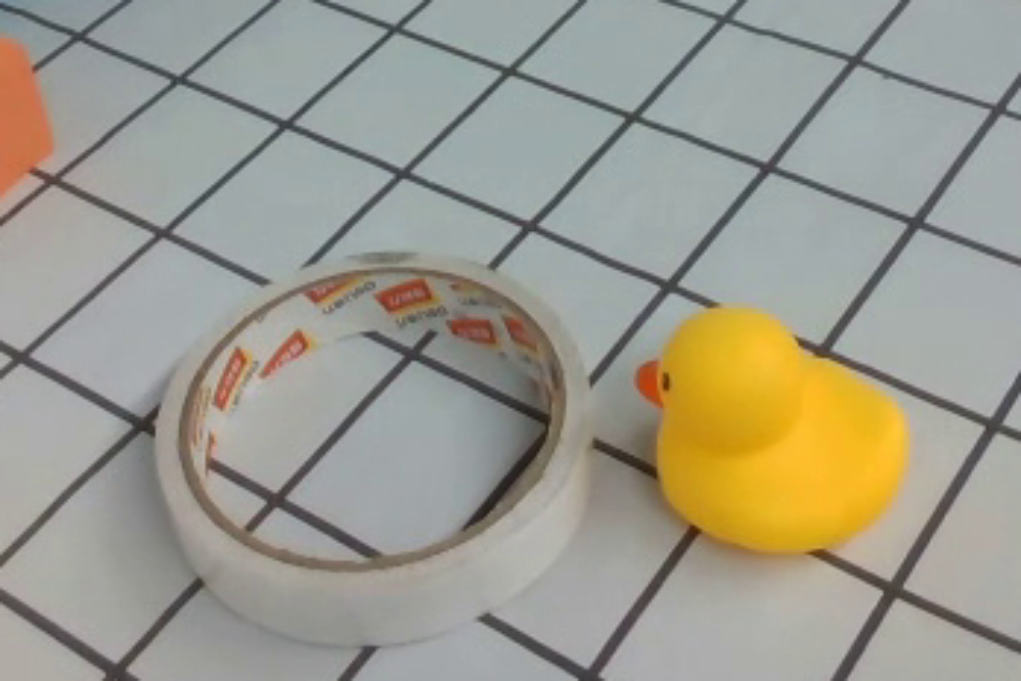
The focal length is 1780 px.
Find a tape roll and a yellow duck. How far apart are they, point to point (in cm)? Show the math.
Tape roll: pixel (412, 597), depth ≈ 34.8 cm
Yellow duck: pixel (781, 453), depth ≈ 35.8 cm
Offset in the image plane ≈ 7.8 cm
Depth offset = 35.8 - 34.8 = 1.0 cm
Total distance = sqrt(offset in the image plane^2 + depth offset^2) = sqrt(7.8^2 + 1.0^2) = 7.9 cm
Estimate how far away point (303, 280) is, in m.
0.42
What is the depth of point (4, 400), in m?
0.41
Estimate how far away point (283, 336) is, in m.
0.42
